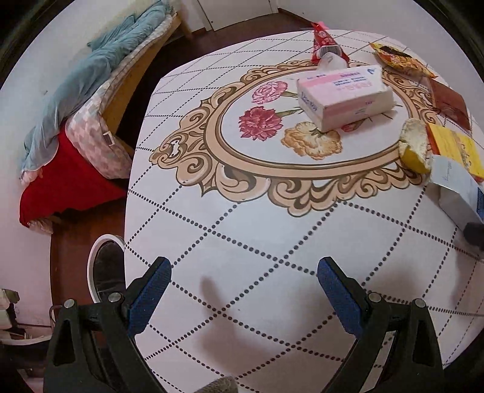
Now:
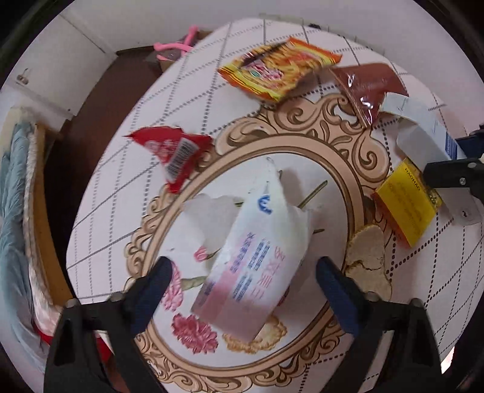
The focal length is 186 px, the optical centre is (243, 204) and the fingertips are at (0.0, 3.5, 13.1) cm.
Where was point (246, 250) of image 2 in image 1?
[353, 74]
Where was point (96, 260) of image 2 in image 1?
[208, 71]
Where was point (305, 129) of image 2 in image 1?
[401, 87]
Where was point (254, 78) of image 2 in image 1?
[385, 53]
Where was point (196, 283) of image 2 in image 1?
[295, 95]
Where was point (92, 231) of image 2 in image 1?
[223, 59]
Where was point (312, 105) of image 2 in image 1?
[410, 84]
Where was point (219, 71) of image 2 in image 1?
[369, 42]
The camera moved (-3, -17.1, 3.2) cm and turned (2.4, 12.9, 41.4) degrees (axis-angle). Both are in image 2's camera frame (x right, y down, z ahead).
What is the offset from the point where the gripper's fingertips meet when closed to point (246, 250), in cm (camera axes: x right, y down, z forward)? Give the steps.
In image 1: (353, 74)
Lens distortion: too large to triangulate
Depth by eye: about 10.1 cm
Right of the camera = (x - centre x) * depth / focal length = (246 - 243) * 10.1 / 186 = 0.2 cm
Down from the camera = (y - centre y) * depth / focal length = (250 - 204) * 10.1 / 186 = 2.5 cm
From the fingertips = (right, down, depth) - fingertips = (0.2, 2.5, 10.1) - (0.0, 3.5, 13.1) = (0.2, -1.0, -3.0) cm
Would the fingertips close on that exact spot? maybe
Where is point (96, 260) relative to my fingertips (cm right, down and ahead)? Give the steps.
In image 1: (208, 71)
Lens distortion: too large to triangulate
Depth by eye: about 18.1 cm
Right of the camera: about -19.5 cm
Down from the camera: about 7.4 cm
From the fingertips = (right, down, depth) - fingertips = (-19.5, 7.4, 18.1) - (0.0, 3.5, 13.1) = (-19.5, 3.9, 5.0) cm
Would the fingertips close on that exact spot? no
